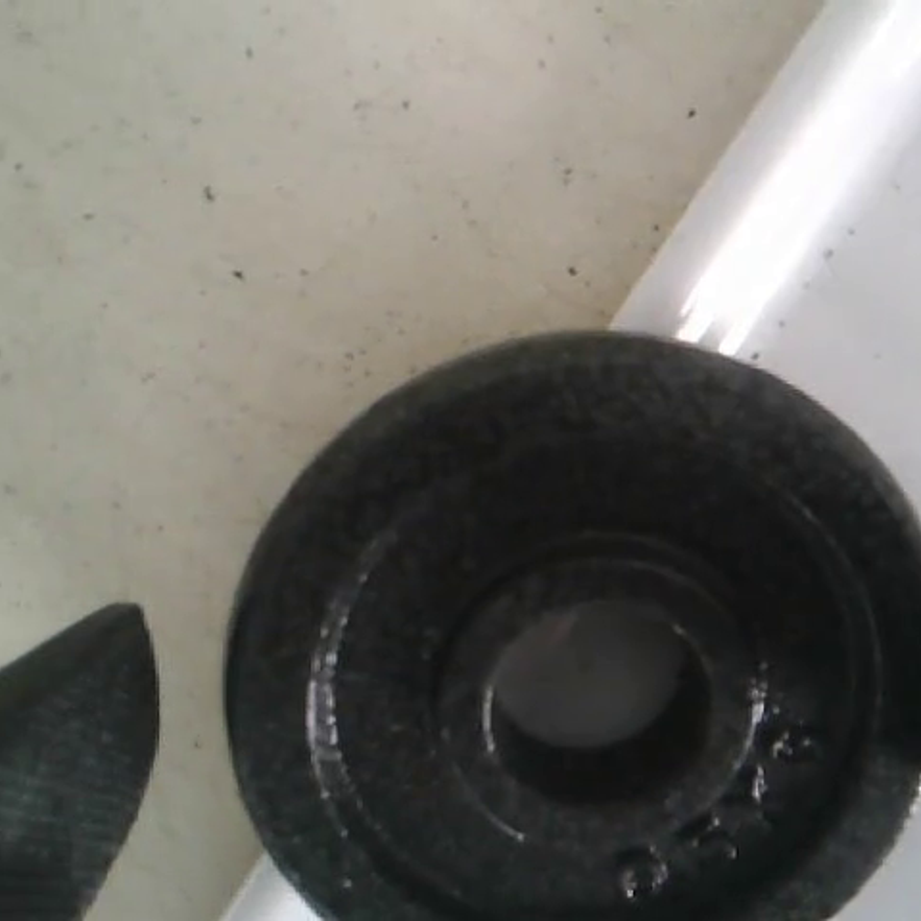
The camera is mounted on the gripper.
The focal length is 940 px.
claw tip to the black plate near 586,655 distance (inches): 0.4
